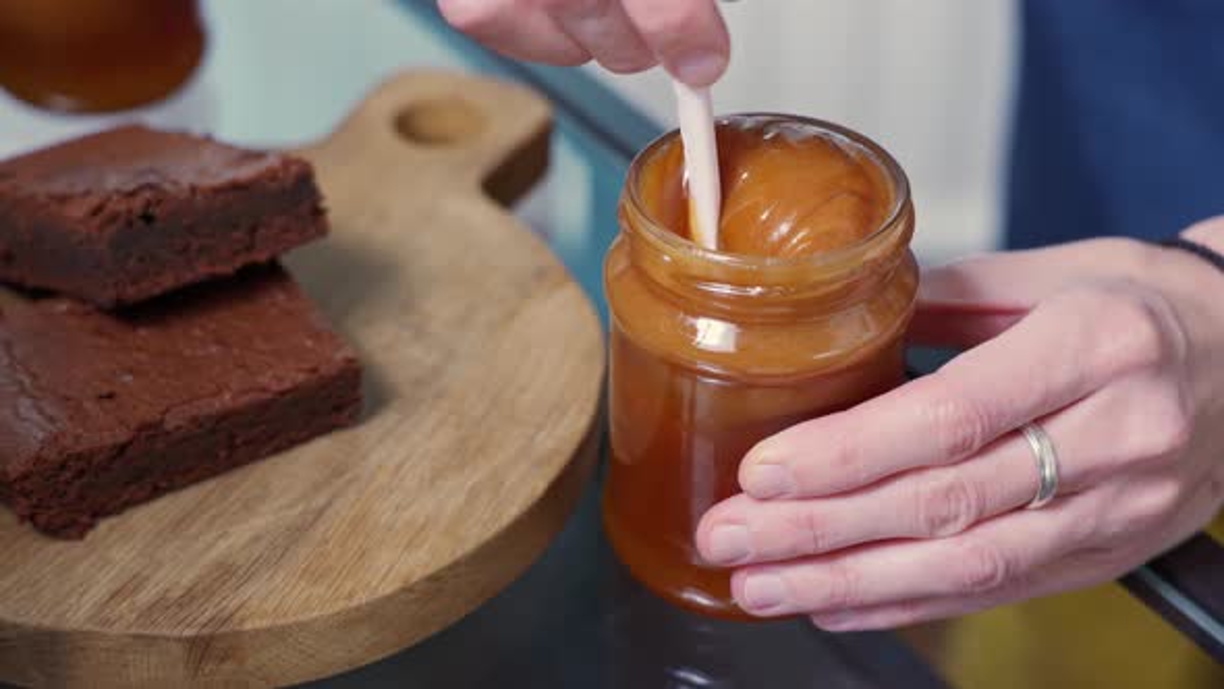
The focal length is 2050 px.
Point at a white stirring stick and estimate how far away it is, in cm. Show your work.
Pixel: (700, 162)
Edge pixels: (689, 86), (710, 247)
Size in pixels = √((710 − 689)² + (247 − 86)²) = 162 px
Physical size ≈ 3.3 cm
Distance = focal length × physical size ÷ size in pixels = 2050 × 3.3 ÷ 162 = 41.8 cm
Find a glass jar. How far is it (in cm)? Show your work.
Pixel: (733, 362)
Edge pixels: (617, 553), (870, 142)
Size in pixels = √((870 − 617)² + (553 − 142)²) = 483 px
Physical size ≈ 10.1 cm
Distance = focal length × physical size ÷ size in pixels = 2050 × 10.1 ÷ 483 = 42.9 cm
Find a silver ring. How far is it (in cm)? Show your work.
Pixel: (1042, 463)
Edge pixels: (1036, 424), (1048, 503)
Size in pixels = √((1048 − 1036)² + (503 − 424)²) = 80 px
Physical size ≈ 1.7 cm
Distance = focal length × physical size ÷ size in pixels = 2050 × 1.7 ÷ 80 = 43.6 cm
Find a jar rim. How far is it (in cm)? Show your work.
Pixel: (776, 260)
Edge pixels: (633, 210), (909, 187)
Size in pixels = √((909 − 633)² + (210 − 187)²) = 277 px
Physical size ≈ 5.8 cm
Distance = focal length × physical size ÷ size in pixels = 2050 × 5.8 ÷ 277 = 42.9 cm
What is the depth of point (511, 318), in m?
0.565
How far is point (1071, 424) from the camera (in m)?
0.434
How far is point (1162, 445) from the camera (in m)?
0.439
